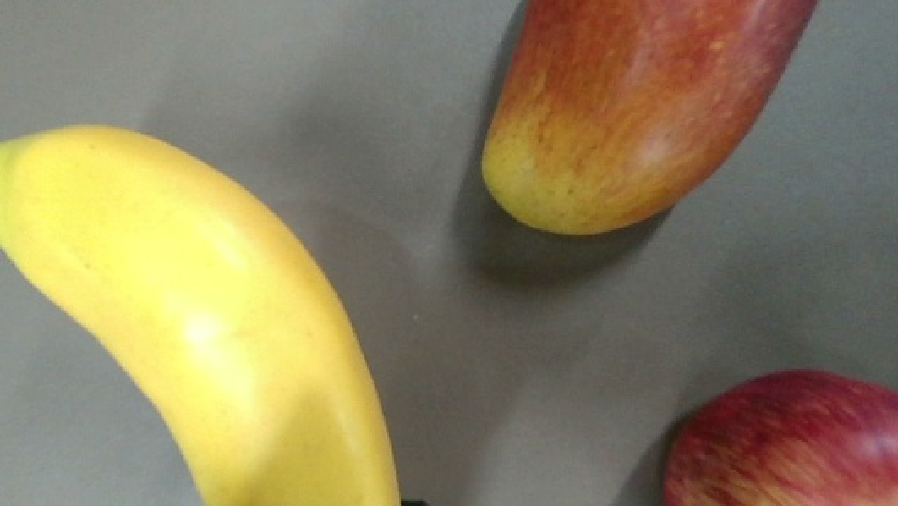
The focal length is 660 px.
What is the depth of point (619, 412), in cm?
20.5
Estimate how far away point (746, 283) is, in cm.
19.8
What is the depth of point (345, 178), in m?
0.21
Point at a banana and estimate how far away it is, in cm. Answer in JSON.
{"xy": [198, 288], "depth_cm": 10.3}
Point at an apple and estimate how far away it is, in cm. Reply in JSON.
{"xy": [672, 7], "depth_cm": 14.1}
